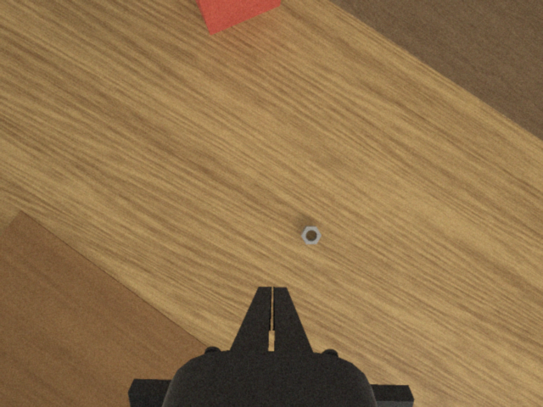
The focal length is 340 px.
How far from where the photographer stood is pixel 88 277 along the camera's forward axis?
0.25 metres

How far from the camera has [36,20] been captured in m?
0.23

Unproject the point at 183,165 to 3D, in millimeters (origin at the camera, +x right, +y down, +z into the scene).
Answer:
(-63, -27, 246)

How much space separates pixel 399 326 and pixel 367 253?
0.06 metres

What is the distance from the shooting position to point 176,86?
240mm

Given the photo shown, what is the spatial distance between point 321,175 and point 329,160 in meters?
0.01

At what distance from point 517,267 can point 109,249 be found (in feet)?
1.02

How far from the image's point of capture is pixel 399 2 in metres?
1.14

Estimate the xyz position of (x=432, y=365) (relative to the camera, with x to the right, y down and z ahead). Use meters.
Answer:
(0.127, 0.128, 0.271)

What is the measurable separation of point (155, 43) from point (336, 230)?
0.605 feet

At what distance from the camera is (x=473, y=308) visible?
0.27 m

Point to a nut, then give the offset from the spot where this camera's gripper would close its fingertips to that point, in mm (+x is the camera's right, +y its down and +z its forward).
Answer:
(315, 238), offset (32, -16, 87)

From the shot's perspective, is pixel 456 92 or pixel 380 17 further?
pixel 380 17

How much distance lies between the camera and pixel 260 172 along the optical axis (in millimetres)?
249

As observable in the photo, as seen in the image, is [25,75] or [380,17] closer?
[25,75]

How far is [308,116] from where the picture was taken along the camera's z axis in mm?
247

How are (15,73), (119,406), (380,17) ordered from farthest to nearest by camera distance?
(380,17) > (119,406) > (15,73)

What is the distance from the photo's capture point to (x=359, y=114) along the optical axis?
9.79 inches
